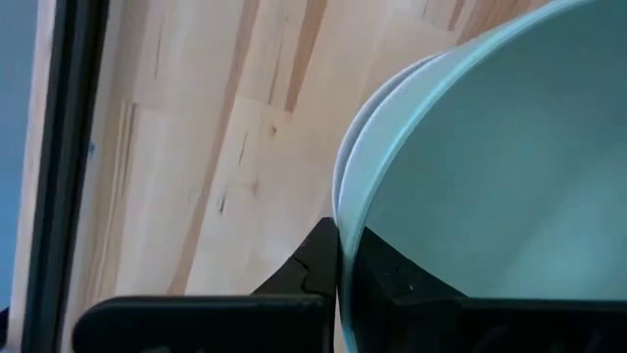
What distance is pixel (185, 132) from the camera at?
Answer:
The depth is 0.230 meters.
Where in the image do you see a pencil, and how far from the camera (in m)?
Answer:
I can't answer that: there isn't a pencil in the photo.
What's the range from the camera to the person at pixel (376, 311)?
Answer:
I don't see a person.
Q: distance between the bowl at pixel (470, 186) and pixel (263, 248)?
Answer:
Just about 0.180 meters.
